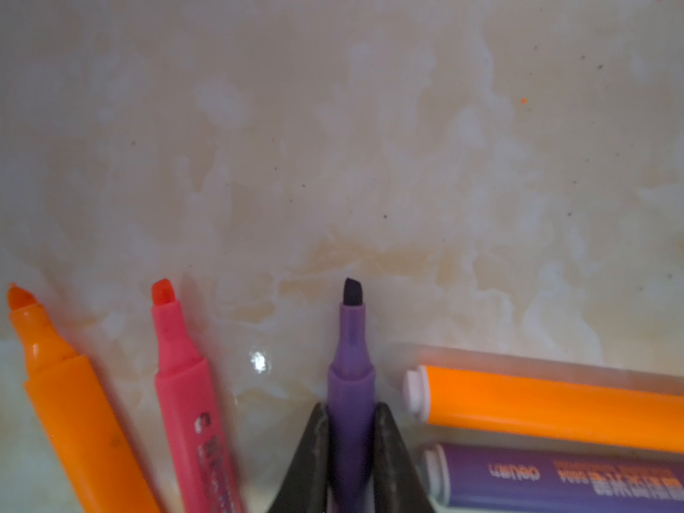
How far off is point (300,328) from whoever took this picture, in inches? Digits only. 4
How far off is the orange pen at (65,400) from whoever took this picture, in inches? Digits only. 3
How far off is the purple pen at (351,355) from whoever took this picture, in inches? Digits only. 3
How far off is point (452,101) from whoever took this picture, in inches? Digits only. 3
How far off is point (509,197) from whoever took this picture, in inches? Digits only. 3
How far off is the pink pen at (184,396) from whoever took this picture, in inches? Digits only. 3
